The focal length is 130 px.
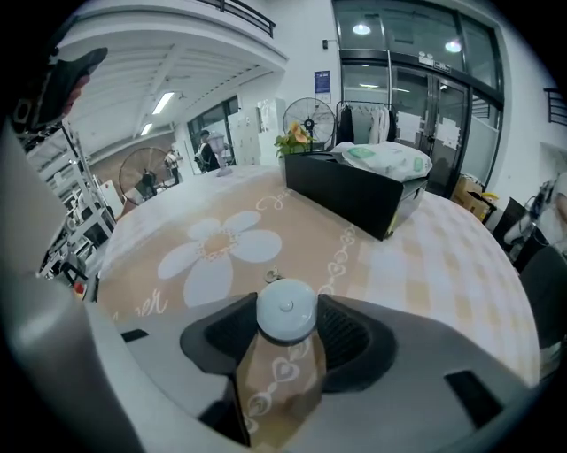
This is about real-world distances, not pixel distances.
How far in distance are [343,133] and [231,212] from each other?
2.874 meters

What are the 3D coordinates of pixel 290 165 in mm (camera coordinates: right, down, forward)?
(9, -145, 283)

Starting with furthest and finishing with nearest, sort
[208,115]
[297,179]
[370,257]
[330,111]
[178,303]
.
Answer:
[208,115] → [330,111] → [297,179] → [370,257] → [178,303]

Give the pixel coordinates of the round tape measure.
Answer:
(285, 310)

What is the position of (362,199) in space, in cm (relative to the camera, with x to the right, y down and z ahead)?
(10.6, -4.2, 16.9)

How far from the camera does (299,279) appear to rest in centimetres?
13.9

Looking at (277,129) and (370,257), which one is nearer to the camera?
(370,257)

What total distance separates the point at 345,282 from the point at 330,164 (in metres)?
0.170

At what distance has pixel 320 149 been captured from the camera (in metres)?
2.465

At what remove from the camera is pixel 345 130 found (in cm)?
210.4

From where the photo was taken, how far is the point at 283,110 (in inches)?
89.56

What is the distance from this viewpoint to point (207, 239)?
0.199 metres

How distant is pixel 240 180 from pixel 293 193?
9.48 inches

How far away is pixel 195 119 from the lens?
3.686 m

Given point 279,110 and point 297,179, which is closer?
point 297,179

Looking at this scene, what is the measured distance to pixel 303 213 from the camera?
0.241 meters

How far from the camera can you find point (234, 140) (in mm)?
2892

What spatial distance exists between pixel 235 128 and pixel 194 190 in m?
3.343
